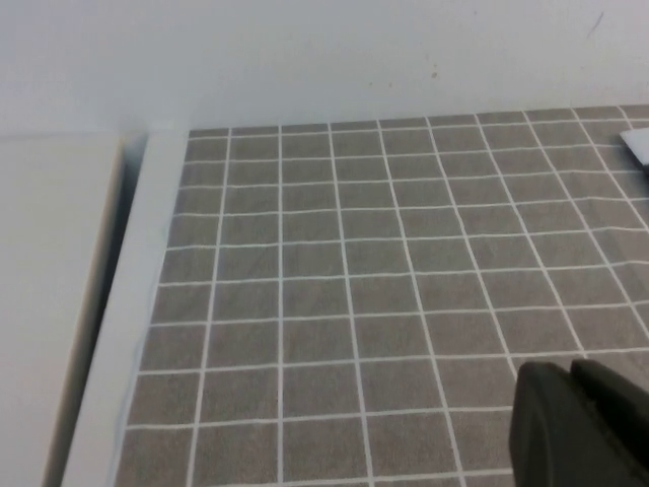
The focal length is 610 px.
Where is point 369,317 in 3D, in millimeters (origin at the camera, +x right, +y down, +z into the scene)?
(34, 46, 426)

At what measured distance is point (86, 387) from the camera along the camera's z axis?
1.269ft

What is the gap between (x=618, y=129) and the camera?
60.4cm

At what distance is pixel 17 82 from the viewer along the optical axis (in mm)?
553

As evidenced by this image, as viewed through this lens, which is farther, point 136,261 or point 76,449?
point 136,261

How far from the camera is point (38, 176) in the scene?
559 millimetres

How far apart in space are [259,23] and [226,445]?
0.362 metres

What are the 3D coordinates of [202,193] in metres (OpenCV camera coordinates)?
(-0.103, -0.051, 0.534)

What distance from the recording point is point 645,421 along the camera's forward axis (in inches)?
3.43

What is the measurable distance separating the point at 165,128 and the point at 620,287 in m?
0.425

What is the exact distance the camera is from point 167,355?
40.2 cm

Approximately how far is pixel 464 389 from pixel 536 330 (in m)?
0.075

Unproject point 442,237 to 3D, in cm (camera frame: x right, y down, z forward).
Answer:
(9.7, -1.1, 48.7)

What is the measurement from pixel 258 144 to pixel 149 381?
11.00 inches

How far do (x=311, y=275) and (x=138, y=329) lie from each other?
0.129 m

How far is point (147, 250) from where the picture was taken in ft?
1.574

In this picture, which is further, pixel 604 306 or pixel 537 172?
pixel 537 172

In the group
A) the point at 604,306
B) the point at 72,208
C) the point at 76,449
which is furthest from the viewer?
the point at 72,208

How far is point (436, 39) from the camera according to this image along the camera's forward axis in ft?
1.864

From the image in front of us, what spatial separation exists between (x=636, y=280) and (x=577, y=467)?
16.76 inches

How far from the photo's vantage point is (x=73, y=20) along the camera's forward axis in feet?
1.702

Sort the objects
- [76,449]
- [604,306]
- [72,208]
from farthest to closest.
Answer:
[72,208]
[604,306]
[76,449]
